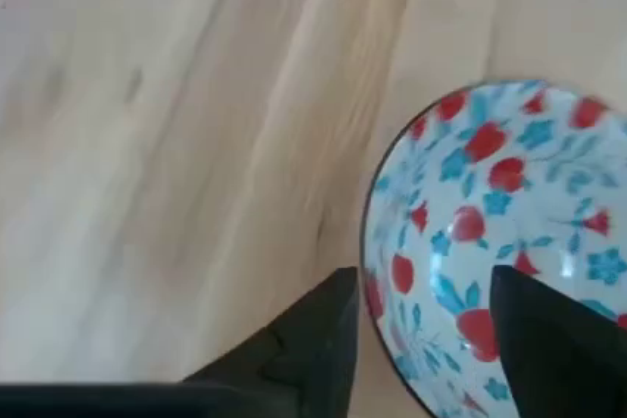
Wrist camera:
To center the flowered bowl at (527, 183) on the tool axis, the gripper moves 4.5 cm right and 0.0 cm up.
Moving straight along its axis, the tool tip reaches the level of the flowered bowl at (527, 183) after 8.4 cm.
